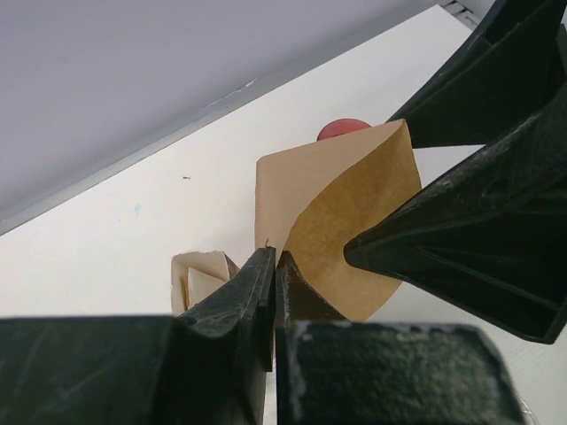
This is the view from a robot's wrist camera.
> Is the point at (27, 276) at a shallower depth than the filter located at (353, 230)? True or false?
False
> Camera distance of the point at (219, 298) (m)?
The camera is 0.09 metres from the point at (219, 298).
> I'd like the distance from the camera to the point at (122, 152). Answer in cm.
It's 56 centimetres away.
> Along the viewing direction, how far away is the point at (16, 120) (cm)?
43 centimetres from the camera.
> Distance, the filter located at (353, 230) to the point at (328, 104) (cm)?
It's about 46 centimetres.
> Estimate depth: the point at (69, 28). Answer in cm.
Its depth is about 38 centimetres.
